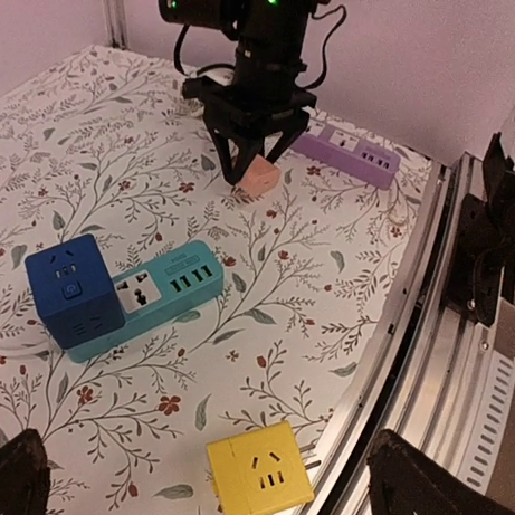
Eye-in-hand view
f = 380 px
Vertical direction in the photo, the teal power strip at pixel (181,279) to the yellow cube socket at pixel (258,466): down.
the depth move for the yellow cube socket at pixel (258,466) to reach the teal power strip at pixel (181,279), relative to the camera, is farther
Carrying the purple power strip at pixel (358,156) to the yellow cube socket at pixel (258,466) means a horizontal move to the left in the frame.
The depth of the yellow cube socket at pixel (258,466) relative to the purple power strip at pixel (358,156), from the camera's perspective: closer.
